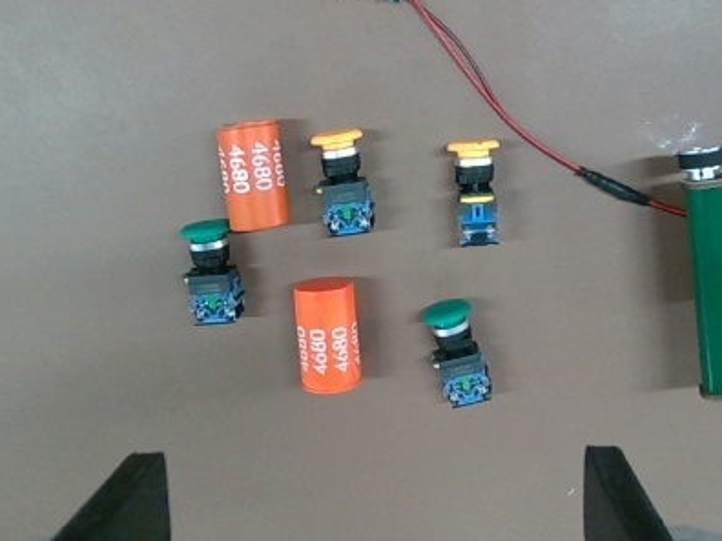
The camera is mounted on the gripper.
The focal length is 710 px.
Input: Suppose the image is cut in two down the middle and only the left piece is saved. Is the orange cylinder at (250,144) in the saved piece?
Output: yes
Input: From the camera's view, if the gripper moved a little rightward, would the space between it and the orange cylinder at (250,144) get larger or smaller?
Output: larger
